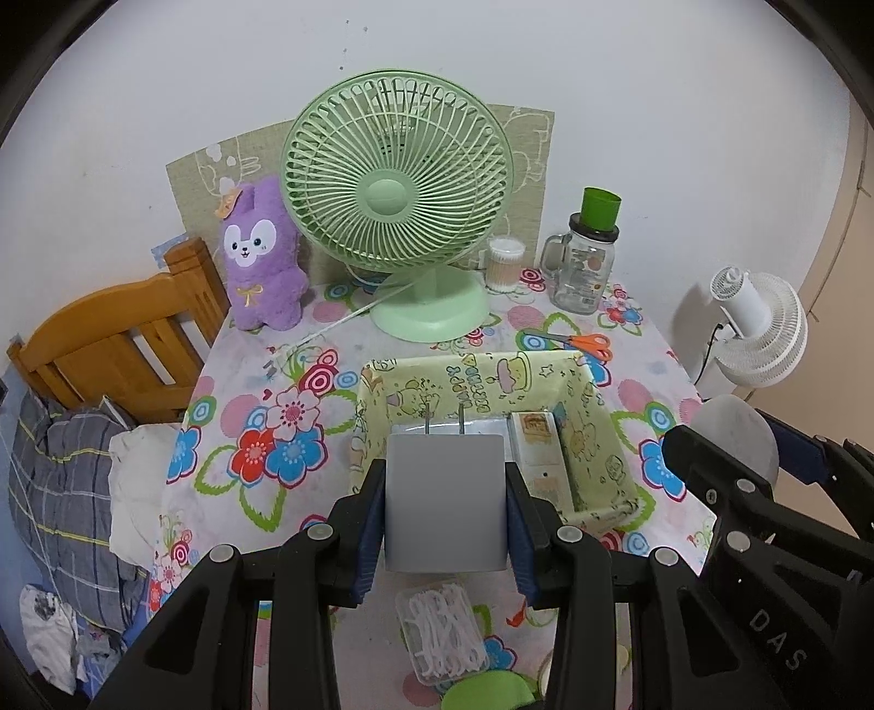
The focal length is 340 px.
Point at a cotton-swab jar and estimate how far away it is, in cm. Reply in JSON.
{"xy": [505, 255], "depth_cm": 46.0}
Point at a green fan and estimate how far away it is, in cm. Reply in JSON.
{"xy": [396, 164], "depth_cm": 22.5}
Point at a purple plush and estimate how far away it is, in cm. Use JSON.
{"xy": [268, 284], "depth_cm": 40.8}
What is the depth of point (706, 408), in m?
0.105
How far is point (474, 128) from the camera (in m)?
0.211
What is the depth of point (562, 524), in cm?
8.3
